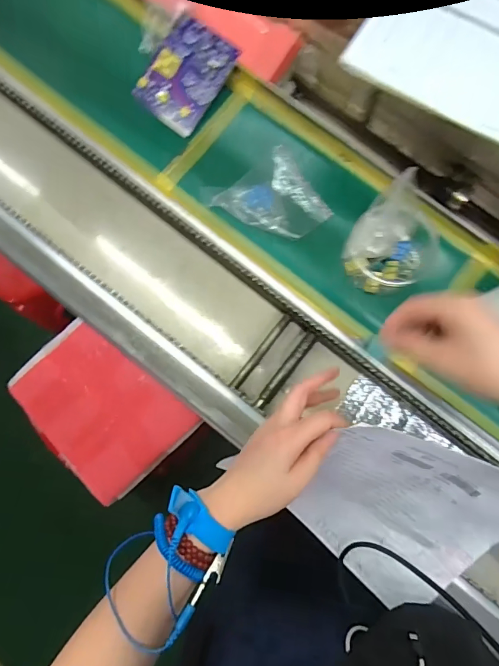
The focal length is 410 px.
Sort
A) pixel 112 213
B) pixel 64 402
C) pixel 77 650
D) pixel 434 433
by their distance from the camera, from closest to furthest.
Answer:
pixel 77 650, pixel 434 433, pixel 112 213, pixel 64 402

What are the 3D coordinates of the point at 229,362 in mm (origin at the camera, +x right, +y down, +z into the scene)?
(-30, 43, 607)

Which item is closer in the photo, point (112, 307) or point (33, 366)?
point (112, 307)

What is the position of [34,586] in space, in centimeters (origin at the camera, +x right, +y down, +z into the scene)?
(-100.1, 118.1, 190.3)

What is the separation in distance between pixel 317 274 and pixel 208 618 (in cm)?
47.1

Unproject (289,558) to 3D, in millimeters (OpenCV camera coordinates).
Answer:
(56, 316, 571)

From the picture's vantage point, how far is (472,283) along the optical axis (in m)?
0.515

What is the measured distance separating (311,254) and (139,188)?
0.246 metres

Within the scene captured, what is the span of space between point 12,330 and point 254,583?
1.514 meters

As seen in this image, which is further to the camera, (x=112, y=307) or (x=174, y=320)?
(x=174, y=320)

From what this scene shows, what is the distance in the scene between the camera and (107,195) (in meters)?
0.660

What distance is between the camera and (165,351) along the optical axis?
502 mm

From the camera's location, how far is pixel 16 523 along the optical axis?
6.234 ft

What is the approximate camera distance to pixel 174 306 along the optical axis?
64.4 centimetres

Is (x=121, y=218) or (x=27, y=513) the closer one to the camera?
(x=121, y=218)

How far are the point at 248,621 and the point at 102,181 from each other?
65.7 cm

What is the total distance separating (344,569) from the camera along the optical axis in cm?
47.8

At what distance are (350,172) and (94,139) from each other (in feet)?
1.127

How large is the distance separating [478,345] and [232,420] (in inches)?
11.66

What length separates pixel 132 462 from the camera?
80.1 cm

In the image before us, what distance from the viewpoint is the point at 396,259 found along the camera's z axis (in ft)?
1.653

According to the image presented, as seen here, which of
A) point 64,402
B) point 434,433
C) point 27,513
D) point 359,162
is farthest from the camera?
point 27,513

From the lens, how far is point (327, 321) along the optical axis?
0.513 m
